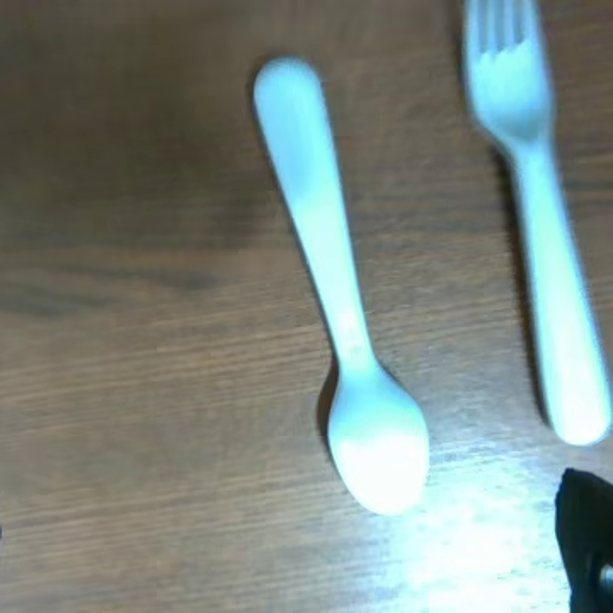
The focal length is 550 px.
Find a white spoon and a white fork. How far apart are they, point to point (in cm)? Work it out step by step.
White spoon: at (377, 435), depth ≈ 18.5 cm
White fork: at (509, 85), depth ≈ 18.2 cm
Offset in the image plane ≈ 12.4 cm
Depth offset = 18.5 − 18.2 = 0.3 cm
Total distance = √(offset in the image plane² + depth offset²) = √(12.4² + 0.3²) = 12.4 cm
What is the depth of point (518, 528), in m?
0.198
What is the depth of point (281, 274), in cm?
19.1
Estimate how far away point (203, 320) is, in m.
0.192
